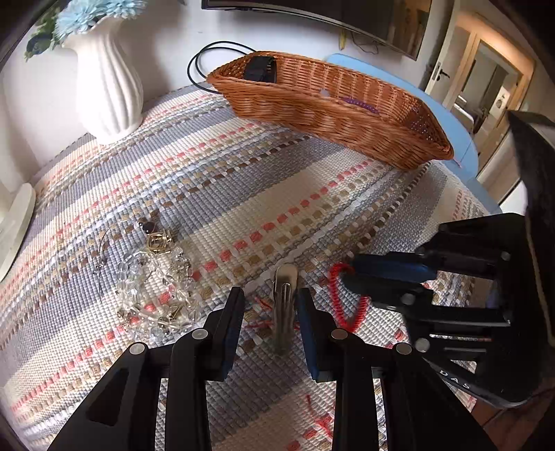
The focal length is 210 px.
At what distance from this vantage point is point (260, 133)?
223 millimetres

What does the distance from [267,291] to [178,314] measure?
5.9 cm

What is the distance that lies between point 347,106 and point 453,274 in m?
0.191

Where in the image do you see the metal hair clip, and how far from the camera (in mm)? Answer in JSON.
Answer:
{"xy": [285, 305], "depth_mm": 127}

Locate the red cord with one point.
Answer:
(342, 298)

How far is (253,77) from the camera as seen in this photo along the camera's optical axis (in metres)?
0.194

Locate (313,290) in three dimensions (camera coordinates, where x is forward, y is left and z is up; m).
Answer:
(0.137, -0.027, -0.035)

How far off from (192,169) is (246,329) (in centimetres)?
14.8

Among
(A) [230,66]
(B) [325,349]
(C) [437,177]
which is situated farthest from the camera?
(C) [437,177]

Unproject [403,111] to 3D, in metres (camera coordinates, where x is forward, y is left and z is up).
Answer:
(0.260, -0.216, 0.207)

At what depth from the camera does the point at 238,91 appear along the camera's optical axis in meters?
0.184

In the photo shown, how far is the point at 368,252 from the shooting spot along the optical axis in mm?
157

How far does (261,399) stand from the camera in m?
0.097

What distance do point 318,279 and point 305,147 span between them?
0.147 meters

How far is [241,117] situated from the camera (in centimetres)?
23.8

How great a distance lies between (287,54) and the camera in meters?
0.261

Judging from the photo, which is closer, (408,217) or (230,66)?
(408,217)

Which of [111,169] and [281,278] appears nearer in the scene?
[281,278]

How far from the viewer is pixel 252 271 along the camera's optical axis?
0.140m

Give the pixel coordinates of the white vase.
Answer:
(108, 83)

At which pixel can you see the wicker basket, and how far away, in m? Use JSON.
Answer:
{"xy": [333, 115], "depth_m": 0.185}

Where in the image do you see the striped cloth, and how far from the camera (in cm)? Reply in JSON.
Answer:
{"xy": [243, 180], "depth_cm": 18.3}
